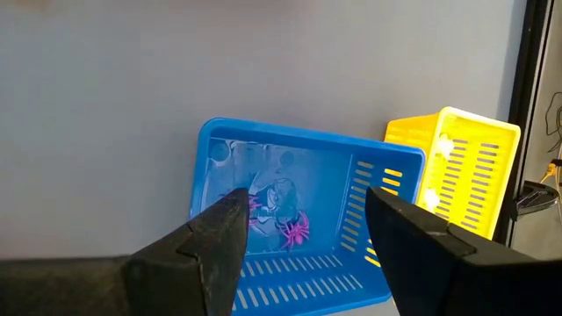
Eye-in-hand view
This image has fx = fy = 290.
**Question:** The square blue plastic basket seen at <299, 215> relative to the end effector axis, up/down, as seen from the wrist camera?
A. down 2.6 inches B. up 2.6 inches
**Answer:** A

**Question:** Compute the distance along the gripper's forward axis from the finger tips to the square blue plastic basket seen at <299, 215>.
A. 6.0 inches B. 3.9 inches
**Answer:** B

